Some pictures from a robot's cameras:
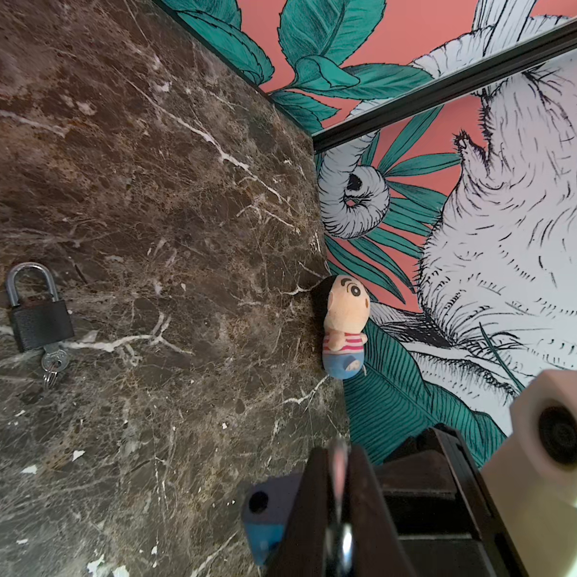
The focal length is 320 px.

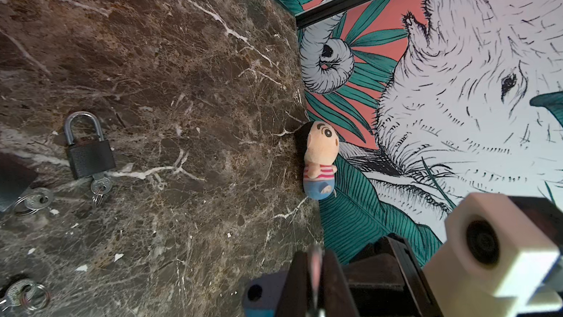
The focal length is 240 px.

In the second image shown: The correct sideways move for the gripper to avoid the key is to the right.
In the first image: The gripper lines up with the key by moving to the left.
